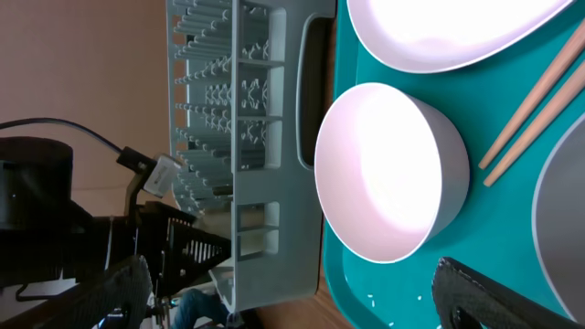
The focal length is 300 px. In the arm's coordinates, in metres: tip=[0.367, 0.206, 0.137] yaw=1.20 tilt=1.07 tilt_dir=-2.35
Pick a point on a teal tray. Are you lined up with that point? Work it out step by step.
Teal tray: at (478, 92)
Going straight down, the gripper lands at: (508, 215)
Error right in the picture ≈ -0.018 m
Error up in the picture ≈ 0.072 m
Picture right, in the arm's axes = (cos(yaw), sin(yaw)) = (cos(1.20), sin(1.20)) = (0.362, 0.932)
Picture up, in the arm's axes = (-sin(yaw), cos(yaw)) = (-0.932, 0.362)
Move = error right * picture right + error up * picture up = -0.018 * (0.362, 0.932) + 0.072 * (-0.932, 0.362) = (-0.074, 0.009) m
Goal = tip + move = (0.367, 0.206) + (-0.074, 0.009) = (0.293, 0.215) m
Distance to move = sqrt((-0.074)^2 + 0.009^2) = 0.075 m
Lined up (within 0.02 m)? 0.075 >= 0.02, so no
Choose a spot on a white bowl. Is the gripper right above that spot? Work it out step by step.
White bowl: at (425, 36)
Going straight down, the gripper lands at: (508, 215)
Error right in the picture ≈ -0.054 m
Error up in the picture ≈ 0.115 m
Picture right, in the arm's axes = (cos(yaw), sin(yaw)) = (cos(1.20), sin(1.20)) = (0.362, 0.932)
Picture up, in the arm's axes = (-sin(yaw), cos(yaw)) = (-0.932, 0.362)
Move = error right * picture right + error up * picture up = -0.054 * (0.362, 0.932) + 0.115 * (-0.932, 0.362) = (-0.127, -0.009) m
Goal = tip + move = (0.367, 0.206) + (-0.127, -0.009) = (0.240, 0.197) m
Distance to move = sqrt((-0.127)^2 + (-0.009)^2) = 0.127 m
Lined up (within 0.02 m)? 0.127 >= 0.02, so no
